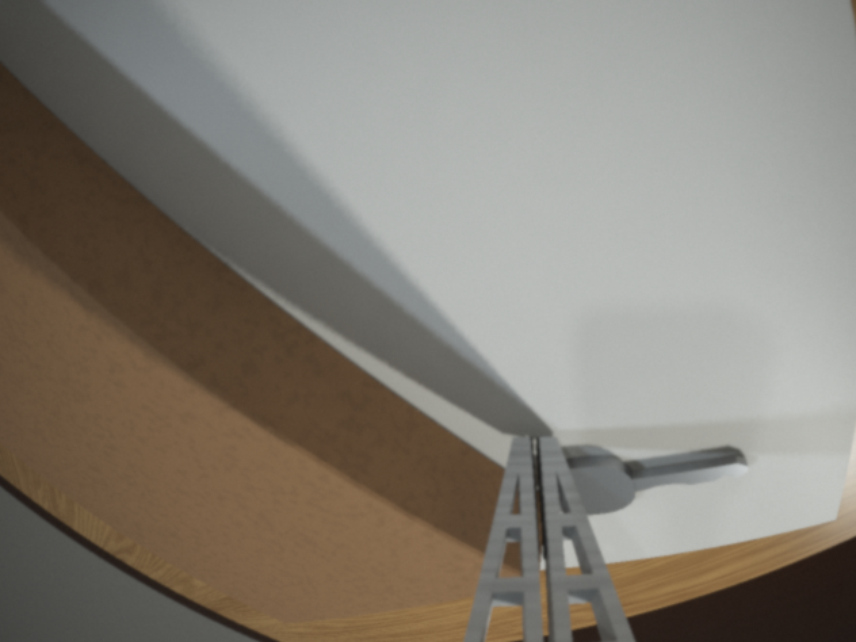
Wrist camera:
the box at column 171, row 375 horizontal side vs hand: left
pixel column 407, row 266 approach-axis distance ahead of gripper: 0.7 cm
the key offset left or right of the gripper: right by 2.4 cm
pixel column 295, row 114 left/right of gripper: left
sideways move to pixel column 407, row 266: left by 2.7 cm
